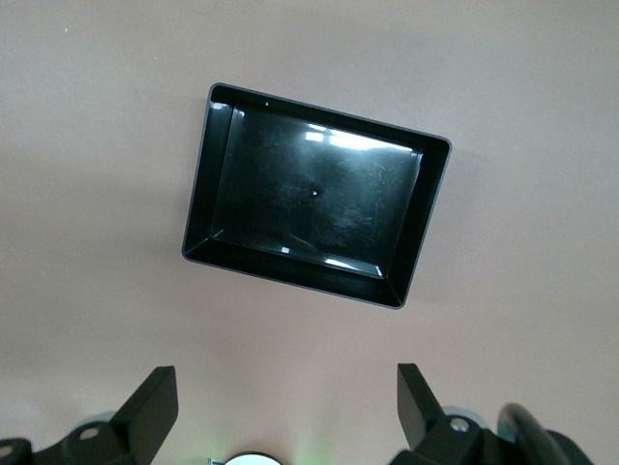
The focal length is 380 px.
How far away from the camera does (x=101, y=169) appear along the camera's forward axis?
1.967ft

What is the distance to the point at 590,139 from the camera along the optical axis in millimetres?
565

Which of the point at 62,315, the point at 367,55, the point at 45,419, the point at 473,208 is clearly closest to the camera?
the point at 367,55

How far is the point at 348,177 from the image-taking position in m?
0.590

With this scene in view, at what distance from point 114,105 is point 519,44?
24.34 inches

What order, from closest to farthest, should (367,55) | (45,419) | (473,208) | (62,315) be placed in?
(367,55), (473,208), (62,315), (45,419)

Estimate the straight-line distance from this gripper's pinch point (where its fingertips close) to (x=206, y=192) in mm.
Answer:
430

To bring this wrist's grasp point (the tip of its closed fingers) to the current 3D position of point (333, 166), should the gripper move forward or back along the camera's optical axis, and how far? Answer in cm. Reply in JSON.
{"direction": "forward", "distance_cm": 42.3}

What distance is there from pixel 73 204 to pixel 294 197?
0.367 meters

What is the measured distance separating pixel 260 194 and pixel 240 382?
33.7 centimetres

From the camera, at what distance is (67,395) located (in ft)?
2.242

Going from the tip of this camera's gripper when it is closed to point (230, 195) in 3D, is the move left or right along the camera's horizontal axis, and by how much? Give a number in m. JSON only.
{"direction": "left", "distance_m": 0.120}

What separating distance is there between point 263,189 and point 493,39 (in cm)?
40.8

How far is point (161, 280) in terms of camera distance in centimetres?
63.3

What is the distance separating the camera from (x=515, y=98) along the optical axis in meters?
0.558

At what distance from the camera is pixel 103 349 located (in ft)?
2.172

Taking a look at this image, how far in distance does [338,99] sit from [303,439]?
0.595 meters

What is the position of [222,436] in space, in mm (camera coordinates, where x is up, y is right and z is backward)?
(-374, -165, -688)

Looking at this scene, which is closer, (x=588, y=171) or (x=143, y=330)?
(x=588, y=171)

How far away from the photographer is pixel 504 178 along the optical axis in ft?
1.907

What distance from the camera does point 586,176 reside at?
1.889 feet

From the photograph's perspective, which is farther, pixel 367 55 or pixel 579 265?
pixel 579 265

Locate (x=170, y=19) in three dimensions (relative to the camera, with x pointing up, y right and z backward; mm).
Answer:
(319, -210, -552)

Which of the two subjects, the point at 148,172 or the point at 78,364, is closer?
the point at 148,172

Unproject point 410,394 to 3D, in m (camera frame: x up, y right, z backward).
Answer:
(-0.054, 0.033, -0.125)

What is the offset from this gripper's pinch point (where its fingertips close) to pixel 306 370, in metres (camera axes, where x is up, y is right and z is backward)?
(-0.180, 0.001, -0.492)

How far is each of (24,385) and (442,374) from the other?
2.481ft
